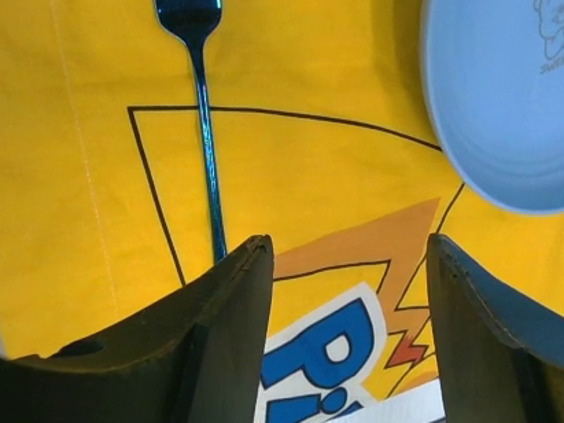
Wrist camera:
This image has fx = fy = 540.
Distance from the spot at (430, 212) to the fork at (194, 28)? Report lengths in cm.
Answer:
In the real scene, the fork at (194, 28) and the spot at (430, 212) are separated by 15.3 centimeters, point to point.
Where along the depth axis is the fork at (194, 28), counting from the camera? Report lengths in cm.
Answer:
The distance from the camera to the fork at (194, 28) is 19.9 centimeters.
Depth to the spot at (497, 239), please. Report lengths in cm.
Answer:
From the lens, the spot at (497, 239) is about 30.6 centimeters away.
